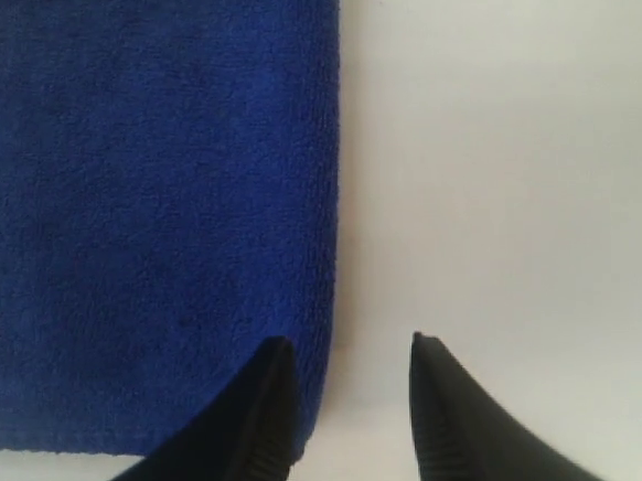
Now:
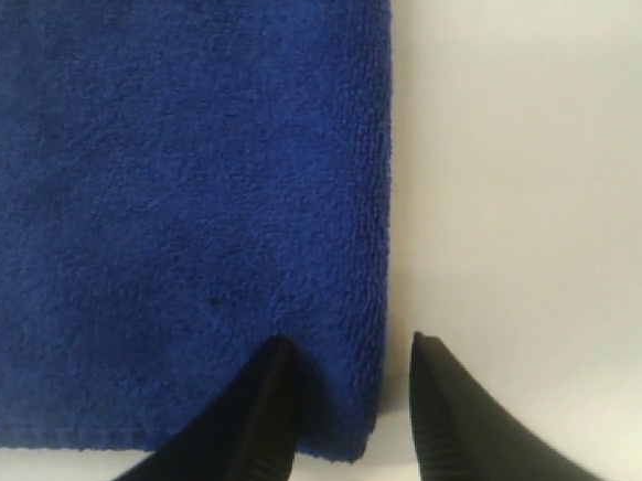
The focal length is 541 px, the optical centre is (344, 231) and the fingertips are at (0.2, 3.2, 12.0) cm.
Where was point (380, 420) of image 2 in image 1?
[316, 427]
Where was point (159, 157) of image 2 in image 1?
[138, 198]
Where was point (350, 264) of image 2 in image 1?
[300, 290]
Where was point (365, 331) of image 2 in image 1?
[312, 347]
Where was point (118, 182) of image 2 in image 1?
[103, 219]
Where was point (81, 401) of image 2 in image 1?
[62, 408]
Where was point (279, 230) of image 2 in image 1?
[241, 261]
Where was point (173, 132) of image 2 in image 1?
[152, 178]
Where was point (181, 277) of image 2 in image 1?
[154, 301]
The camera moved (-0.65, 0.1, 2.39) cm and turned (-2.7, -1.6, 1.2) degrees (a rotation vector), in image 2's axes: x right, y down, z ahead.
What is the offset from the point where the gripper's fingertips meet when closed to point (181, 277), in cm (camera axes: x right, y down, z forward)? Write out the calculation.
In image 1: (154, 301)
Lens distortion: small
Without the rotation = (154, 301) rotated by (2.7, 1.6, -1.2) degrees = (173, 278)
Parallax in x = 173 − 181 = -8 px, too small to triangulate
Estimated depth ≈ 12.3 cm
Right of the camera = (x − centre x) × depth / focal length = (181 − 344) × 12.3 / 541 = -3.7 cm
Down from the camera = (y − centre y) × depth / focal length = (277 − 231) × 12.3 / 541 = 1.0 cm
From the fingertips = (right, down, depth) − fingertips = (-3.7, 1.0, 12.3) − (0.2, 3.2, 12.0) = (-3.9, -2.2, 0.3) cm
Would the fingertips close on that exact spot? no
